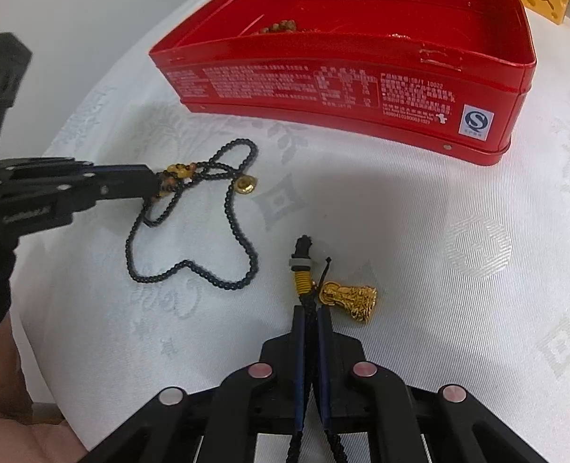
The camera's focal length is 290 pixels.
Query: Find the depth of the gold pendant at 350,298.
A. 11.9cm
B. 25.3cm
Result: A
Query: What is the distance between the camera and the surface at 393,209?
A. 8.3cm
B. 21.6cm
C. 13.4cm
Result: C
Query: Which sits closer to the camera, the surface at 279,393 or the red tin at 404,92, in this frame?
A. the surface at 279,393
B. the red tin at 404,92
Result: A
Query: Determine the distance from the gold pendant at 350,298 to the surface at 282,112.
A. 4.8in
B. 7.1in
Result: A
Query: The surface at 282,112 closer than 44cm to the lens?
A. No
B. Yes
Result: B
